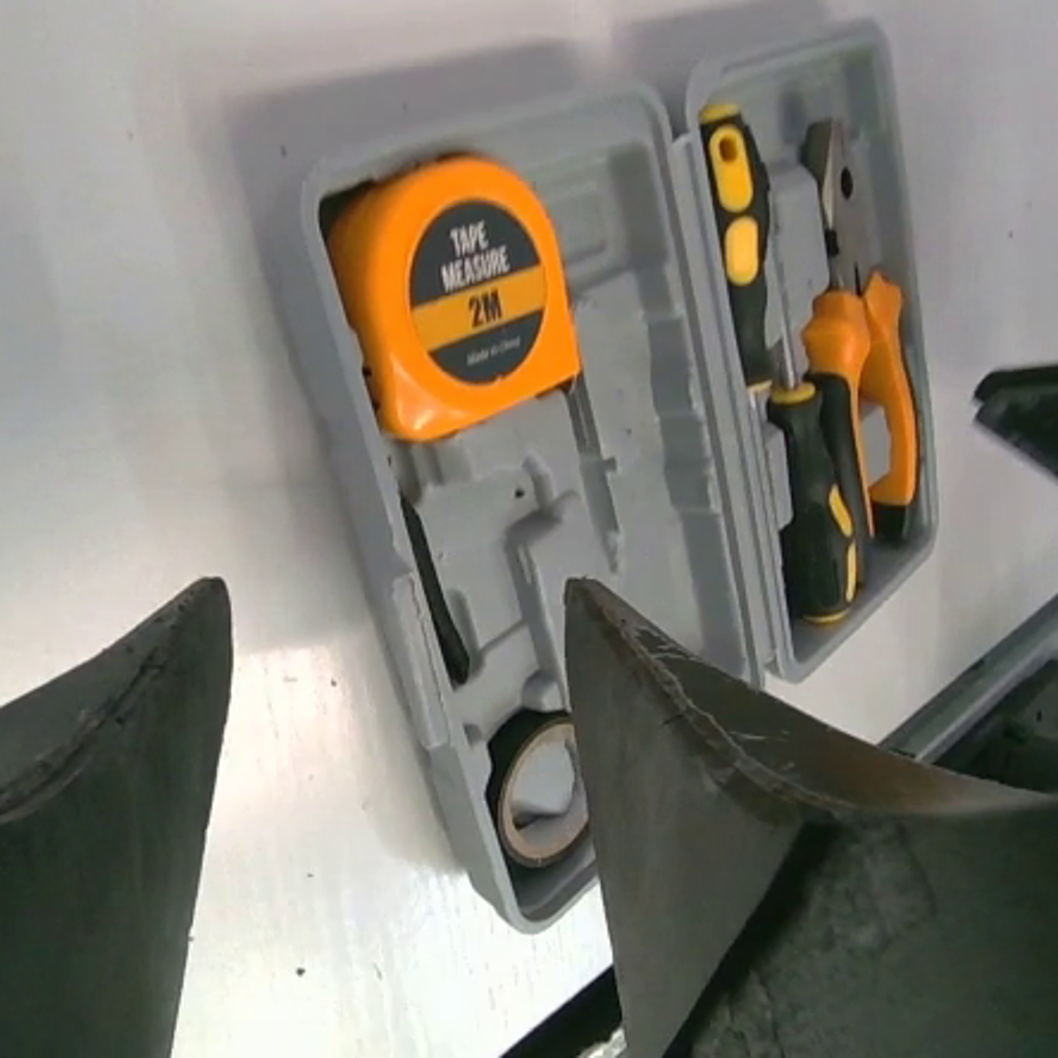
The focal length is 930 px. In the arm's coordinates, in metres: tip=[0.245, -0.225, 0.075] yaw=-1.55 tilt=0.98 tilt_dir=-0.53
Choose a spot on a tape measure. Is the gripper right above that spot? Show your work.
Tape measure: pixel (446, 260)
Going straight down, the gripper lands at: (214, 554)
Gap right in the image ≈ 0.043 m
Gap up in the image ≈ 0.062 m
Image right, in the arm's axes = (cos(yaw), sin(yaw)) = (cos(-1.55), sin(-1.55)) = (0.021, -1.000)
Image up, in the arm's axes = (-sin(yaw), cos(yaw)) = (1.000, 0.021)
Move = gap right * image right + gap up * image up = 0.043 * (0.021, -1.000) + 0.062 * (1.000, 0.021) = (0.063, -0.042) m
Target = tip + move = (0.245, -0.225) + (0.063, -0.042) = (0.308, -0.267) m
Length of the move = sqrt(0.063^2 + (-0.042)^2) = 0.076 m
Lined up (within 0.02 m)? 0.076 >= 0.02, so no
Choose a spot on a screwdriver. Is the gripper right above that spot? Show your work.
Screwdriver: pixel (818, 546)
Going straight down, the gripper lands at: (214, 554)
Gap right in the image ≈ 0.205 m
Gap up in the image ≈ -0.016 m
Image right, in the arm's axes = (cos(yaw), sin(yaw)) = (cos(-1.55), sin(-1.55)) = (0.021, -1.000)
Image up, in the arm's axes = (-sin(yaw), cos(yaw)) = (1.000, 0.021)
Move = gap right * image right + gap up * image up = 0.205 * (0.021, -1.000) + (-0.016) * (1.000, 0.021) = (-0.012, -0.205) m
Target = tip + move = (0.245, -0.225) + (-0.012, -0.205) = (0.233, -0.430) m
Length of the move = sqrt((-0.012)^2 + (-0.205)^2) = 0.205 m
Lined up (within 0.02 m)? 0.205 >= 0.02, so no
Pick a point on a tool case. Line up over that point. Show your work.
Tool case: pixel (632, 480)
Going straight down, the gripper lands at: (214, 554)
Gap right in the image ≈ 0.122 m
Gap up in the image ≈ 0.009 m
Image right, in the arm's axes = (cos(yaw), sin(yaw)) = (cos(-1.55), sin(-1.55)) = (0.021, -1.000)
Image up, in the arm's axes = (-sin(yaw), cos(yaw)) = (1.000, 0.021)
Move = gap right * image right + gap up * image up = 0.122 * (0.021, -1.000) + 0.009 * (1.000, 0.021) = (0.012, -0.122) m
Target = tip + move = (0.245, -0.225) + (0.012, -0.122) = (0.257, -0.347) m
Length of the move = sqrt(0.012^2 + (-0.122)^2) = 0.123 m
Already lined up (within 0.02 m)? 0.123 >= 0.02, so no
